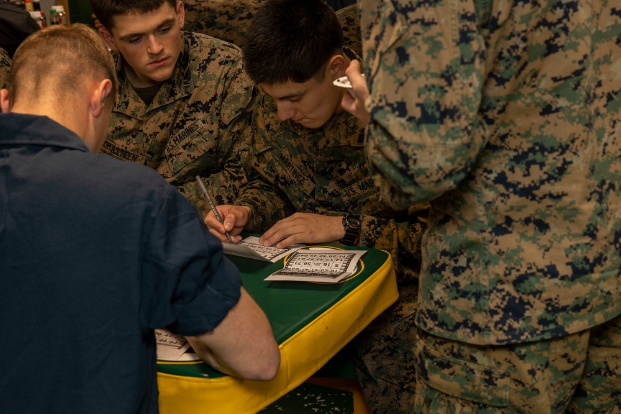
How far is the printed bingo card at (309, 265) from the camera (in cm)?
164.4
